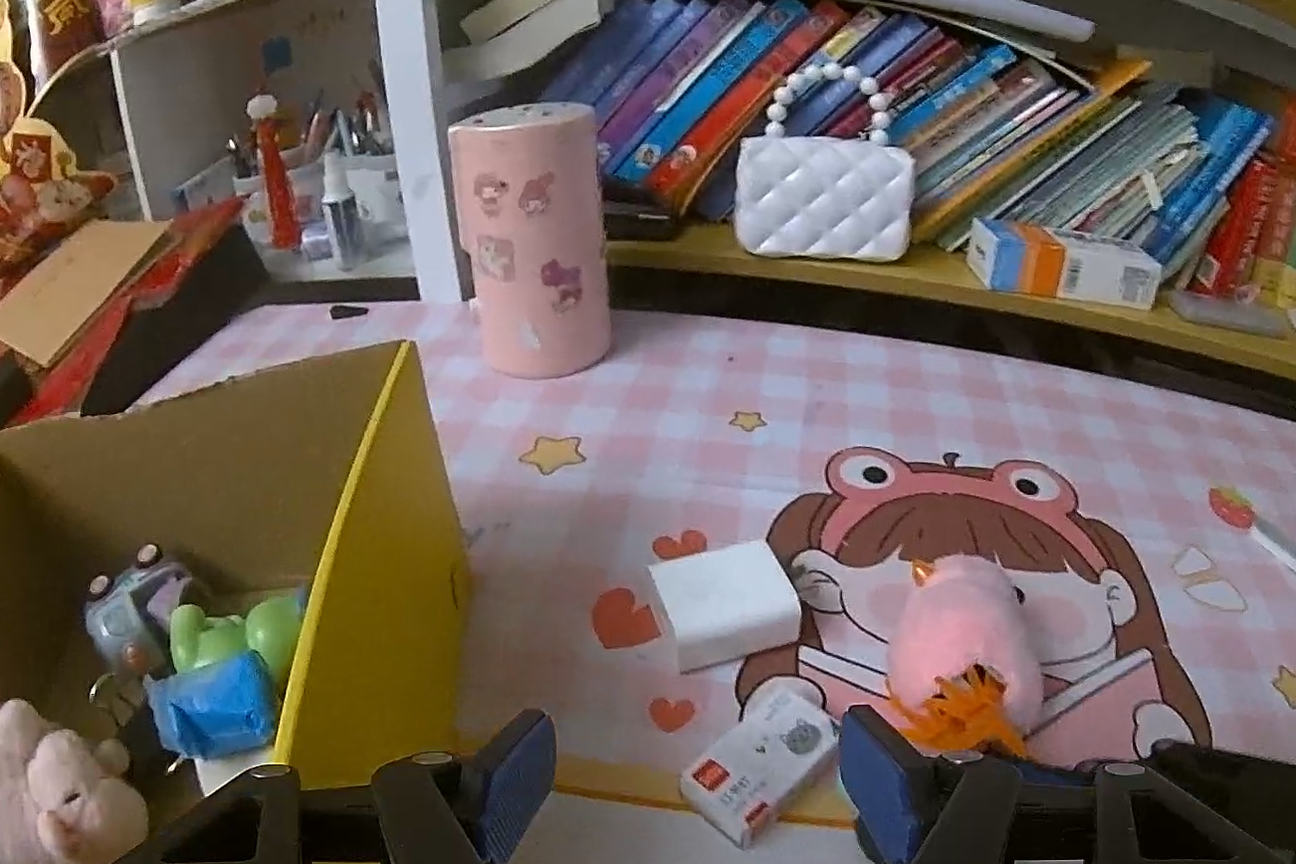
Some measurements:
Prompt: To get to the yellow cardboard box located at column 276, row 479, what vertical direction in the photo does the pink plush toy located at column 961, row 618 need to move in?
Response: up

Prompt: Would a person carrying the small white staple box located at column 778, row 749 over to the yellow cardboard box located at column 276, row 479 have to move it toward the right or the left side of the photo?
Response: left

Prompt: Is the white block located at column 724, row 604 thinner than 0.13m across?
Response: yes

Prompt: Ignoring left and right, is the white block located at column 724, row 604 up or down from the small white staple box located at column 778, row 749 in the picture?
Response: up

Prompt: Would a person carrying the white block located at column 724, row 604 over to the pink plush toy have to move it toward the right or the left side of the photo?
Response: right

